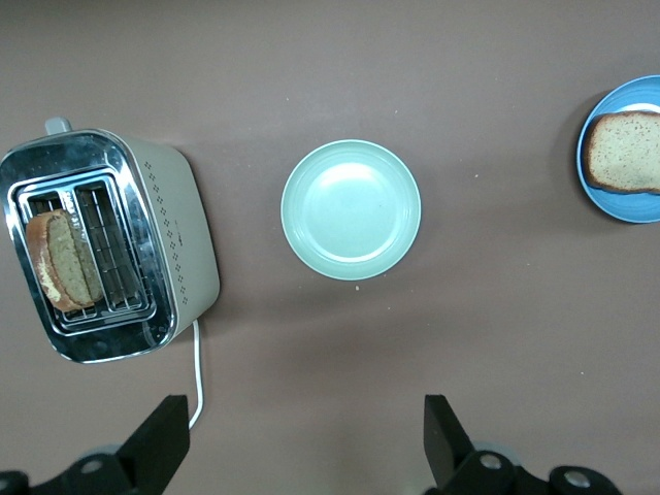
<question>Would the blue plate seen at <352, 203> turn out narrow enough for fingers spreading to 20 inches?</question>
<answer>yep</answer>
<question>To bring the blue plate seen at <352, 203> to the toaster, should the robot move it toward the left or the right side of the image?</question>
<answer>left</answer>
